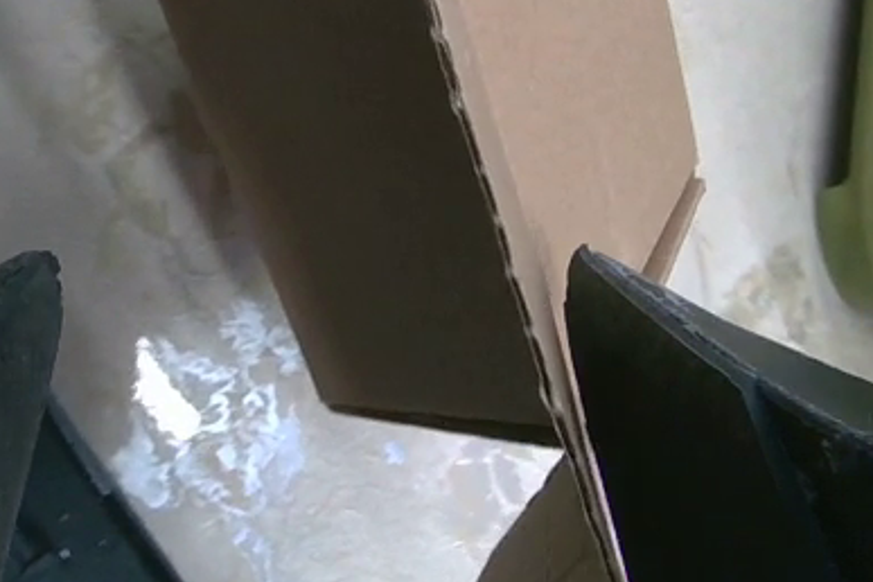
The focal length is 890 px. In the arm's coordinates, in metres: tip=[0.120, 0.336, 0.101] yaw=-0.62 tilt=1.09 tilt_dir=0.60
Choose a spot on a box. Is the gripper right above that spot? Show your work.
Box: pixel (431, 122)
Spot straight below the gripper: (113, 267)
Offset right in the picture ~ 0.003 m
Offset up in the picture ~ 0.022 m
Picture right, in the arm's axes = (cos(yaw), sin(yaw)) = (cos(-0.62), sin(-0.62)) = (0.814, -0.581)
Picture up, in the arm's axes = (-sin(yaw), cos(yaw)) = (0.581, 0.814)
Move = offset right * picture right + offset up * picture up = 0.003 * (0.814, -0.581) + 0.022 * (0.581, 0.814) = (0.015, 0.016) m
Target = tip + move = (0.120, 0.336) + (0.015, 0.016) = (0.135, 0.352) m
Distance to move = sqrt(0.015**2 + 0.016**2) = 0.022 m
Lined up (within 0.02 m)? 0.022 >= 0.02, so no
